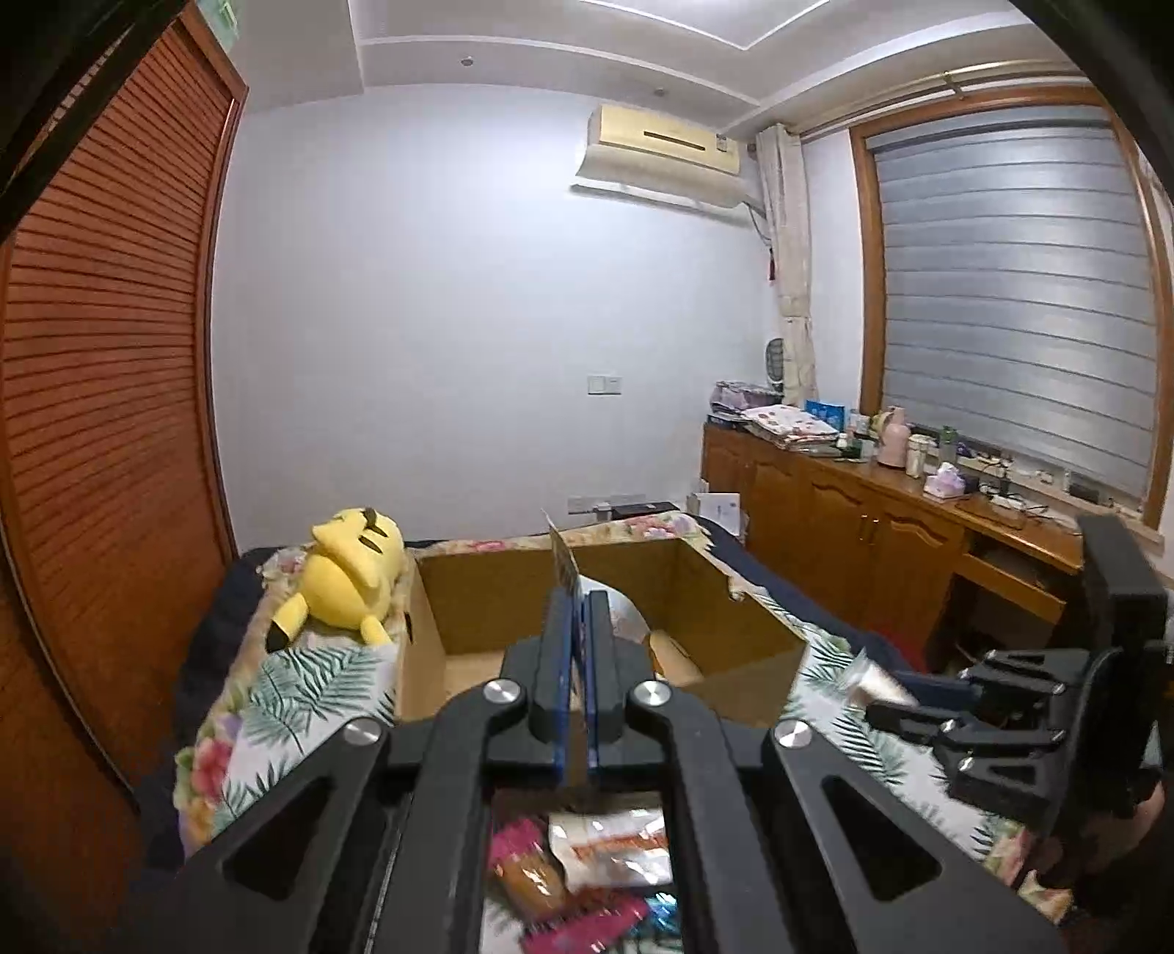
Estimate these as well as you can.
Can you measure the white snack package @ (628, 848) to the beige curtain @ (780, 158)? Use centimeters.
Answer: 263.6cm
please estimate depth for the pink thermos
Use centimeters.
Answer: 147.4cm
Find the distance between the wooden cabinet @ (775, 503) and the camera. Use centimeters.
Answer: 189.5cm
